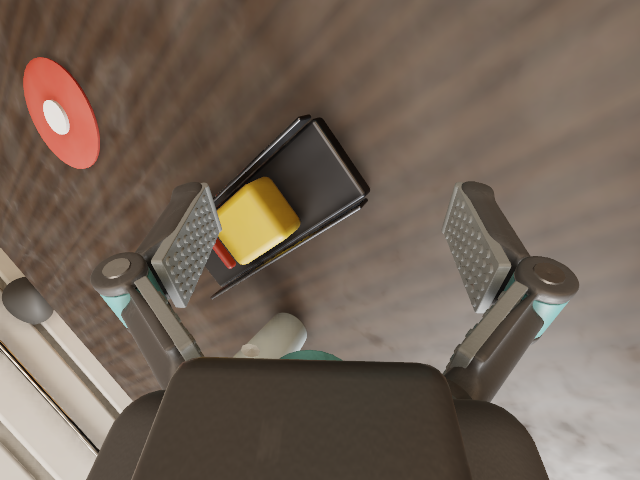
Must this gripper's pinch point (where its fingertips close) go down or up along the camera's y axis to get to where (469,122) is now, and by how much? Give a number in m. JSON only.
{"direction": "up", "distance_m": 0.051}

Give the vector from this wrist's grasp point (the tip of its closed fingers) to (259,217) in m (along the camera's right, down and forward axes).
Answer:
(-0.044, -0.001, 0.079)

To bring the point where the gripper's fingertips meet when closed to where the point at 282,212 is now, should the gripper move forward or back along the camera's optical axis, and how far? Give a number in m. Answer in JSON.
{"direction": "forward", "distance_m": 0.087}

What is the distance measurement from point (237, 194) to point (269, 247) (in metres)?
0.042

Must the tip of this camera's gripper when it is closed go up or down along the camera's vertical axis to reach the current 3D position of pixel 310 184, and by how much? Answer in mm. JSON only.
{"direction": "up", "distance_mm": 24}

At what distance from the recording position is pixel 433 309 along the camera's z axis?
0.239m

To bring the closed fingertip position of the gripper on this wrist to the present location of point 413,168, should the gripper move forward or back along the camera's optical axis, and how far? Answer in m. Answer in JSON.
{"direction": "forward", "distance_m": 0.067}

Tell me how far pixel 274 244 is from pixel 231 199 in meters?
0.042

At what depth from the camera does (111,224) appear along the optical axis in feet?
1.214

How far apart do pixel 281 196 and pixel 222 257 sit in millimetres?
62

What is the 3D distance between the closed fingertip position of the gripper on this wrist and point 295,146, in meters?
0.095

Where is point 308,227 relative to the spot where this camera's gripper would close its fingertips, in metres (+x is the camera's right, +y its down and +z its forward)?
(-0.012, 0.005, 0.103)

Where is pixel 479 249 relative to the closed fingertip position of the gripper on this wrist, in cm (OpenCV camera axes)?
(4.7, 1.7, -3.2)

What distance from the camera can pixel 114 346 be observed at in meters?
0.510

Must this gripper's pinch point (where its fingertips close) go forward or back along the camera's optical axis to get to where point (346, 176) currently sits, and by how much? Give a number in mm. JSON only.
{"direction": "forward", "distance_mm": 73}

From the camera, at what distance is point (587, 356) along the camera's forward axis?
206 millimetres

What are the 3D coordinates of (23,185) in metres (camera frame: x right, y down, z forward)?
(-0.382, -0.070, 0.417)

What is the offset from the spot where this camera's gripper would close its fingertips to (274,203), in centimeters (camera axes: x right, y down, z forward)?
(-3.5, -1.0, 8.5)

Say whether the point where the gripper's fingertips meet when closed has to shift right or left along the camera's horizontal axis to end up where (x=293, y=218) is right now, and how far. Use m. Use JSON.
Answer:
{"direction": "left", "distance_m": 0.023}

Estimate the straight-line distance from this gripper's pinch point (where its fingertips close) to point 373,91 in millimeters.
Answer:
98
